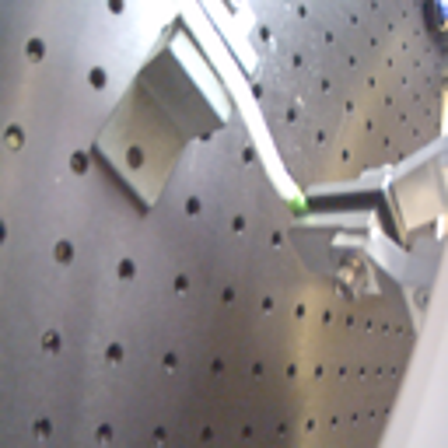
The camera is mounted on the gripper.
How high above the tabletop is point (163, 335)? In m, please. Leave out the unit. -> 0.000
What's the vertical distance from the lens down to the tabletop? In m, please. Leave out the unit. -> 0.133
